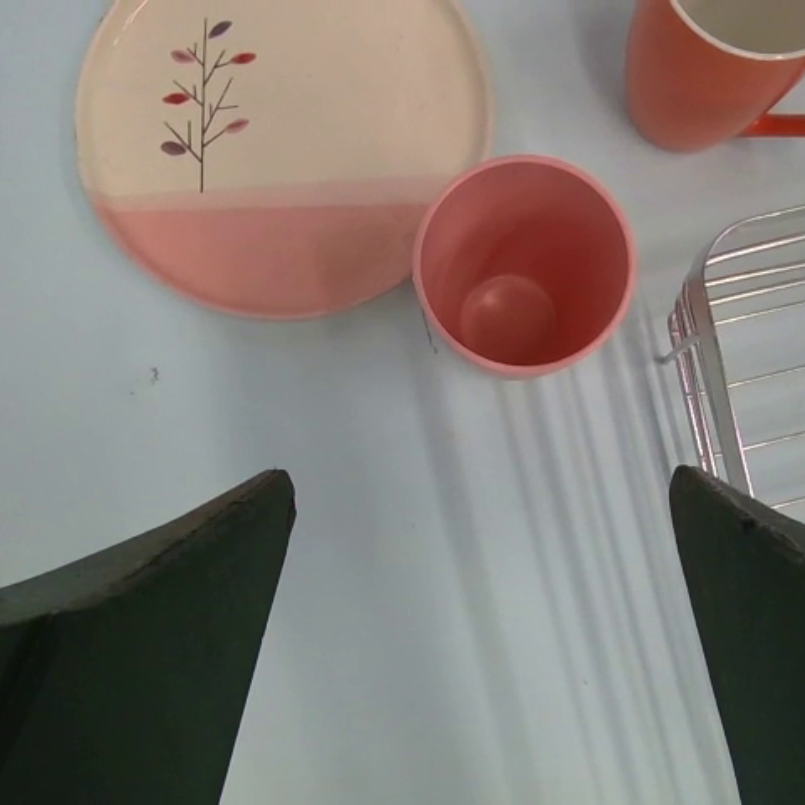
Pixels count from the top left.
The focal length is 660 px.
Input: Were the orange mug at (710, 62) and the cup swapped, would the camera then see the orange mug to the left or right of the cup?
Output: Left.
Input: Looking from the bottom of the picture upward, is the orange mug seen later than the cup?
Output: Yes.
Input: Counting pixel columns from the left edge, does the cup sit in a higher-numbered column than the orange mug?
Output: No.
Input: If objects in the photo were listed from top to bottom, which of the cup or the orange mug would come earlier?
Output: The orange mug.
